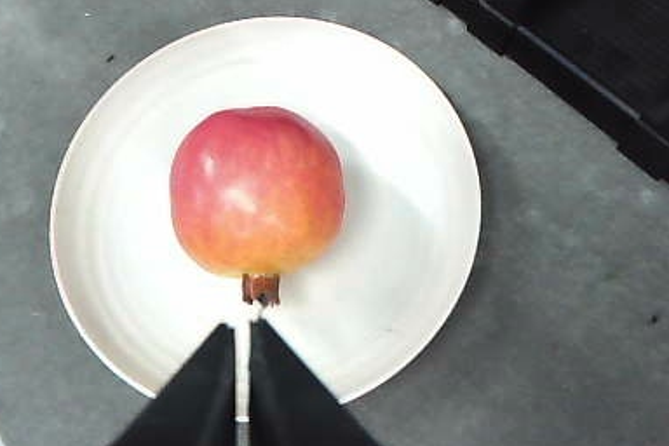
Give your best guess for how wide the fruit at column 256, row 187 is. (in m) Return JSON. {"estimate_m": 0.075}
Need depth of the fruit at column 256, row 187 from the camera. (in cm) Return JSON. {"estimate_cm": 31.5}
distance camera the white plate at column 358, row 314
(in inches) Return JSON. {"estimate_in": 14.1}
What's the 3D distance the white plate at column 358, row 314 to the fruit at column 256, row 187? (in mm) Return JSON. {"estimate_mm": 87}
